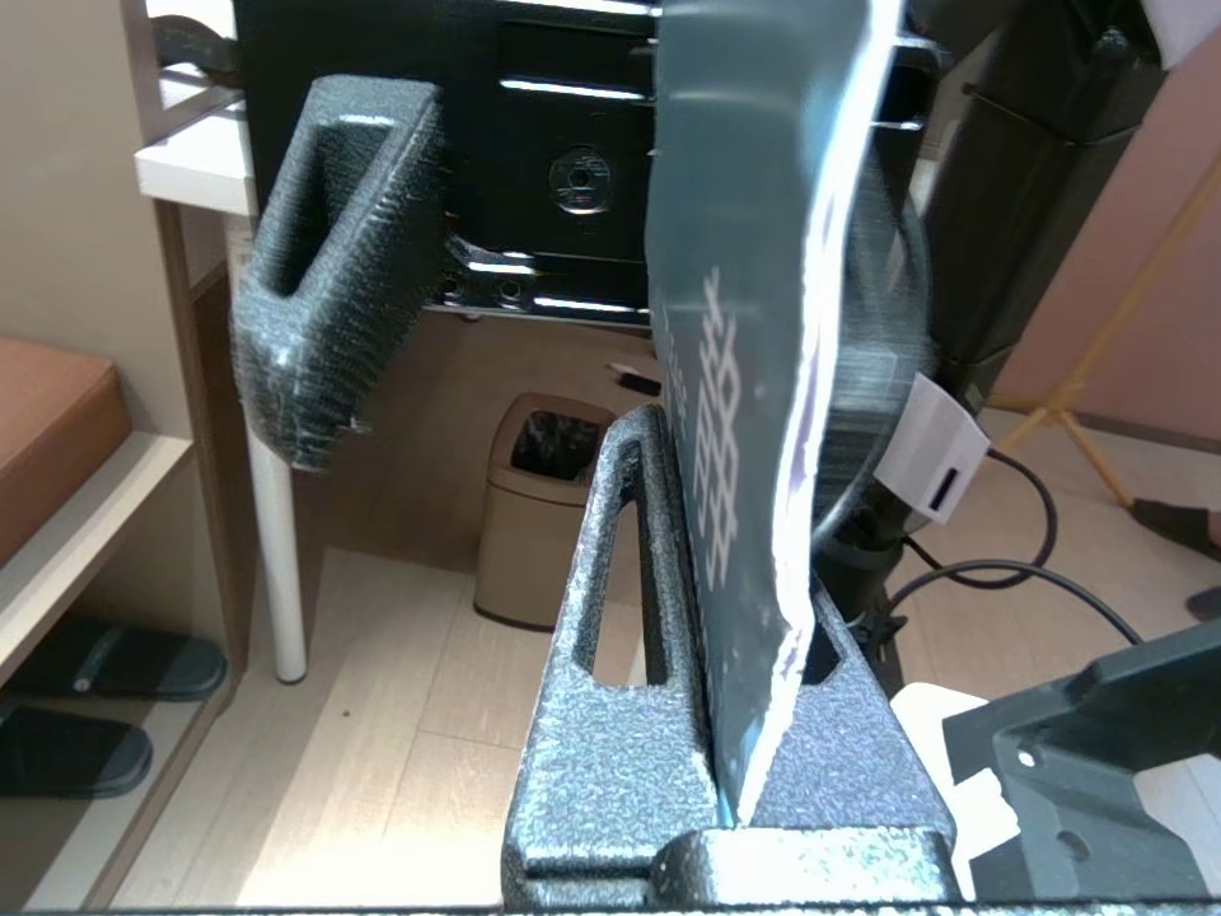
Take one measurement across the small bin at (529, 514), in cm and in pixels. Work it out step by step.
Physical size ~ 34.3 cm
Endpoints: (498, 620), (563, 398)
Size in pixels = sqrt((563 - 498)**2 + (620 - 398)**2) = 231 px
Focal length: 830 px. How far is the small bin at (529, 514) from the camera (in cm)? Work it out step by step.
Depth = focal length * physical size / size in pixels = 830 * 34.3 / 231 = 123.2 cm
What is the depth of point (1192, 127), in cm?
169.6
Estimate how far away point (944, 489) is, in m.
0.47
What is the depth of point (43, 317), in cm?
77.1
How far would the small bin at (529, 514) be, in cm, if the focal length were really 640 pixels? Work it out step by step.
Depth = focal length * physical size / size in pixels = 640 * 34.3 / 231 = 95.0 cm
